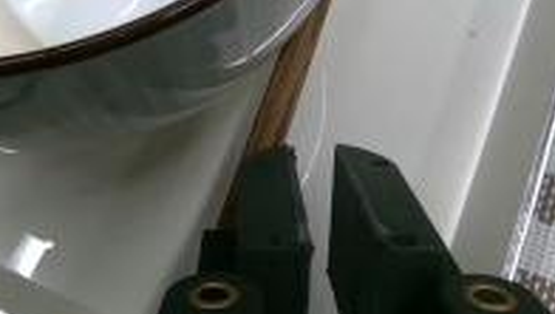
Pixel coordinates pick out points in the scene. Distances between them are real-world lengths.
What's the straight distance from pixel (434, 72) over to pixel (502, 94)?
Answer:
1.6 cm.
What's the straight distance from pixel (86, 298) over to pixel (259, 264)?
(A) 6.4 cm (B) 0.6 cm (C) 2.9 cm (D) 1.3 cm
Answer:
A
What's the straight distance from pixel (440, 1) over to pixel (86, 4)?
(A) 5.3 cm (B) 3.4 cm (C) 8.3 cm
Answer:
C
Quick sanity check: pixel (321, 159) more than 8 cm out from the camera?
(A) Yes (B) No
Answer:
A
which one closer to camera, pixel (259, 264) or pixel (434, 72)?
(A) pixel (434, 72) (B) pixel (259, 264)
Answer:
B
